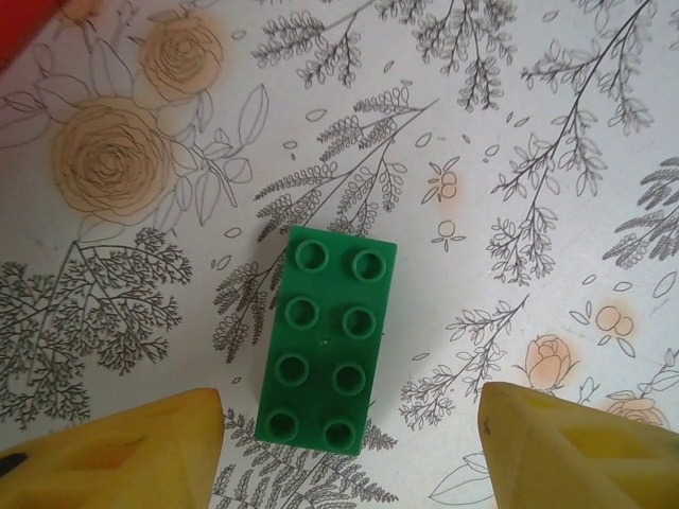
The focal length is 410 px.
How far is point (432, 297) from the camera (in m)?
0.139
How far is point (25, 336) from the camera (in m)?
0.135
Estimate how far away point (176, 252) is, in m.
0.137
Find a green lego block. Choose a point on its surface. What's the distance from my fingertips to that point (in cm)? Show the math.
Where the fingertips would meet: pixel (351, 406), depth ~ 9.4 cm
Green lego block: pixel (329, 322), depth ~ 11.8 cm
Forward = object depth - fingertip depth = 11.8 - 9.4 = 2.4 cm
Right of the fingertips ~ -0.6 cm
Down from the fingertips ~ -1.5 cm
Total distance = sqrt(forward**2 + right**2 + down**2) = sqrt(2.4**2 + (-0.6)**2 + (-1.5)**2) = 2.9 cm
